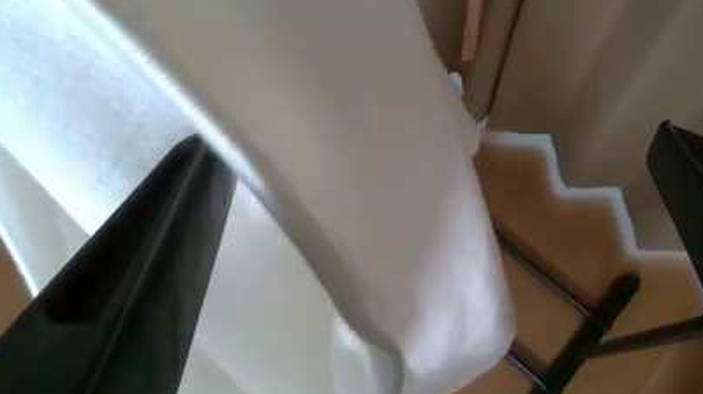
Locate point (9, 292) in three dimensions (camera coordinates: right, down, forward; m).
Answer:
(-0.636, 0.178, 1.128)

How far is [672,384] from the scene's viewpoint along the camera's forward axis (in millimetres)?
998

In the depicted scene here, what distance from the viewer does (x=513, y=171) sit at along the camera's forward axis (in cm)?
112.9

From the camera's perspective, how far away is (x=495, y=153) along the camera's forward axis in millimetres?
1142

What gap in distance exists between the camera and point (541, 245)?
3.563ft

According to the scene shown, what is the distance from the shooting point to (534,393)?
1.014 metres

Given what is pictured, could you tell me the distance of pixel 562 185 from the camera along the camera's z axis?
1.114 m

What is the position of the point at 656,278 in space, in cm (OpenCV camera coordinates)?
(58.3, 15.7, 105.0)

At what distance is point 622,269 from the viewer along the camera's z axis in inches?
41.74

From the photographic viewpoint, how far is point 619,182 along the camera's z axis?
1.088 metres

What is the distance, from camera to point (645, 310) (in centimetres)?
103.6
